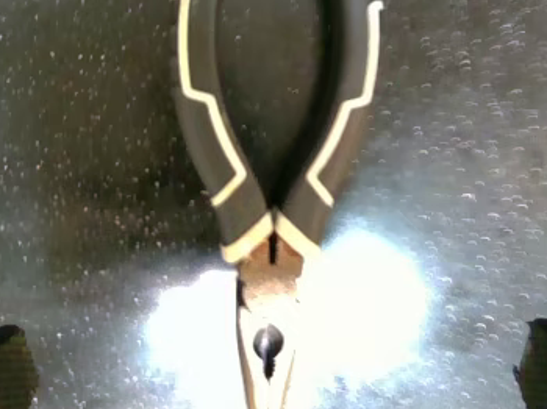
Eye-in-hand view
<question>Give the distance from the end effector fingertips to the pliers seen at (269,236). Use centimetres.</question>
<answer>4.5 cm.</answer>
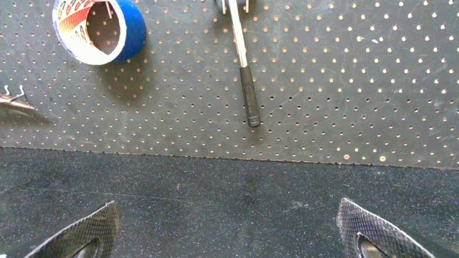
<question>Give the distance from the end effector fingertips to the pegboard seen at (354,59). Use centimetres.</question>
<answer>27.8 cm.</answer>
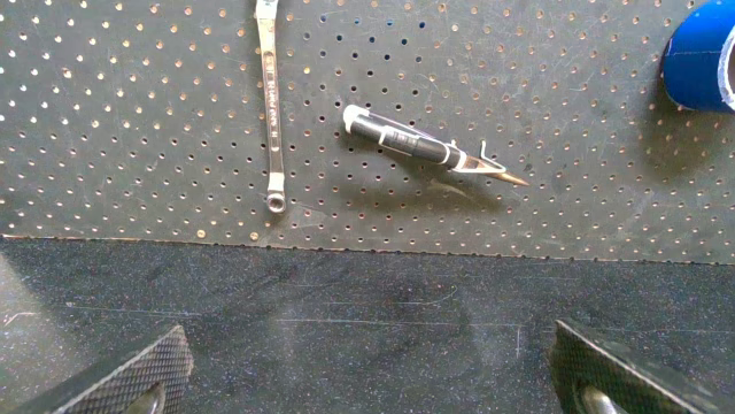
<question>Give the distance from the end effector fingertips to the tape roll seen at (697,56). Use centimetres.</question>
<answer>35.2 cm.</answer>
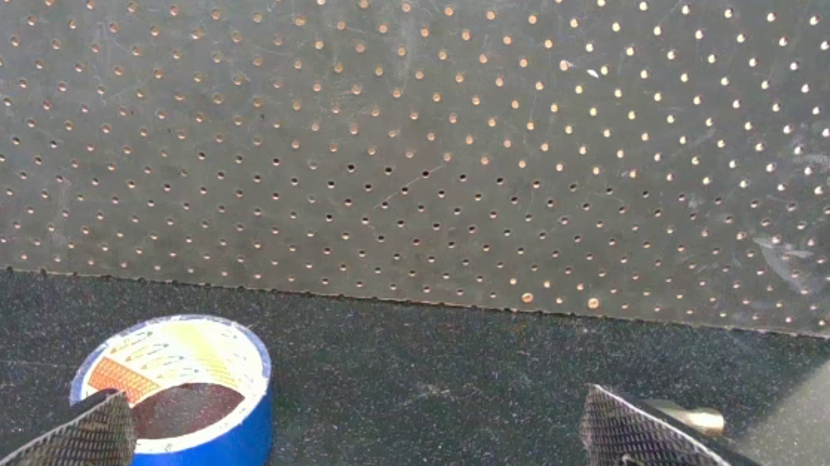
<question>Give the distance from the end effector fingertips to the tape roll seen at (187,362). Use centimetres.</question>
<answer>22.2 cm.</answer>
